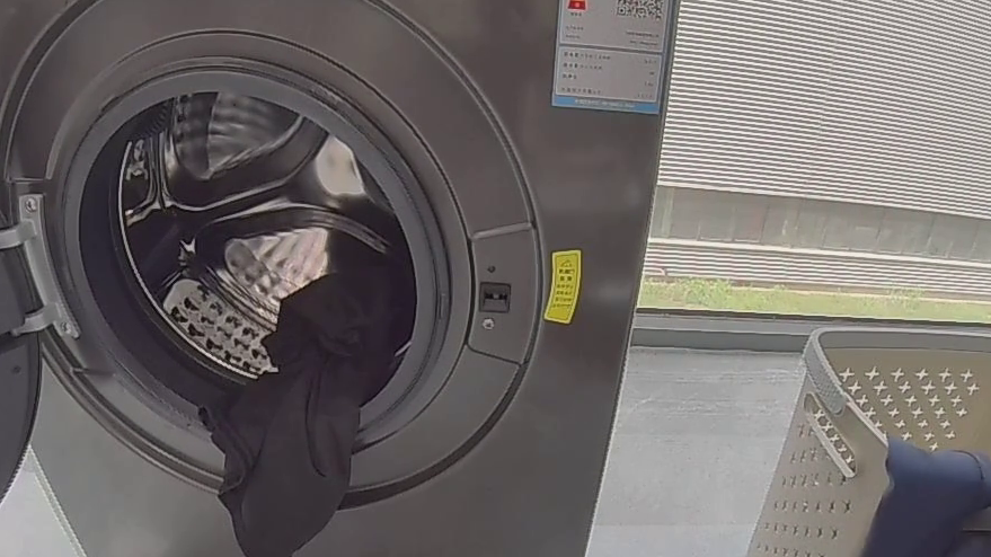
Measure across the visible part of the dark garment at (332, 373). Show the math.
Physical size: about 25.8 cm
Endpoints: (231, 513), (395, 288)
Size in the image = sqrt((395 - 231)^2 + (513 - 288)^2) = 278 px
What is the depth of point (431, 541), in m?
0.52
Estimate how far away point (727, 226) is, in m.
1.23
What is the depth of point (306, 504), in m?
0.45
